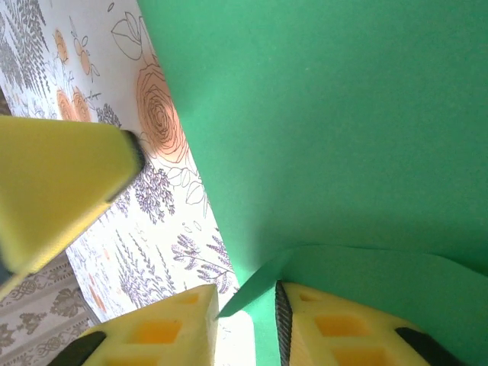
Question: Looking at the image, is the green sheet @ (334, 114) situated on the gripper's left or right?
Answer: right

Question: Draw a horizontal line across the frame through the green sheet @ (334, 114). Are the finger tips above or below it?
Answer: below

